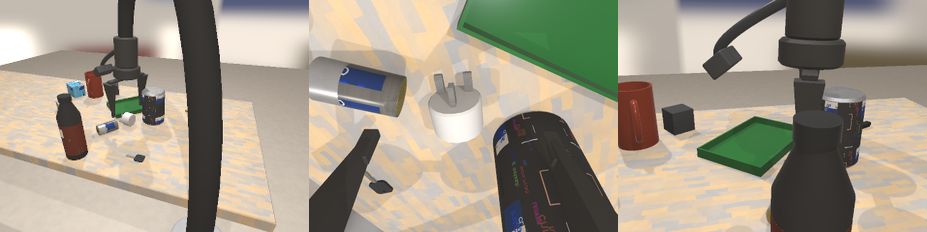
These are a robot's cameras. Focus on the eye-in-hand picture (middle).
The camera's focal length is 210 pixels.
### Depth of the plug seen at <458, 113> from the viewer? No need to be exact. Write numbers in words.
fourteen centimetres

### Is it the battery seen at <357, 86> or the key seen at <378, 185> that's farther from the camera?
the key

### What's the depth to the surface at <408, 41>? No need to be exact. Write numbers in words.
fifteen centimetres

### Of the two, the can seen at <533, 173> and the surface at <612, 106>, which one is farther back?
the surface at <612, 106>

### In this picture, how far from the camera is the surface at <417, 20>? No need to be exact. Write numbers in words.
fourteen centimetres

### How far into the scene is the surface at <390, 166>, counting from the camera? No need to be exact. Write numbers in words.
twenty-four centimetres

